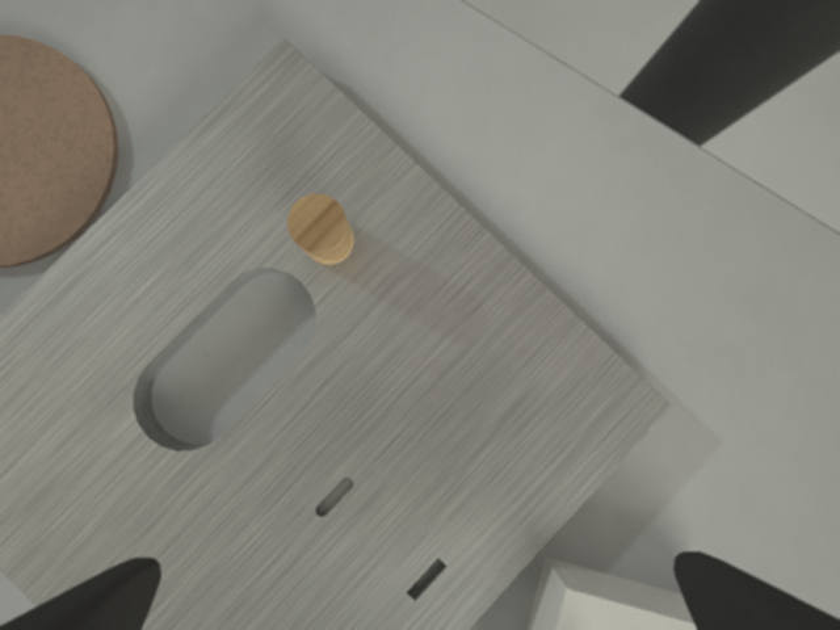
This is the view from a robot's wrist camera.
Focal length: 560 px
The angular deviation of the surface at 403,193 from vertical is 90°.
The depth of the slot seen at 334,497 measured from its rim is 0.6cm.
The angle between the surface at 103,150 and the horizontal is 0°.
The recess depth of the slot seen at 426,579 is 0.9cm.
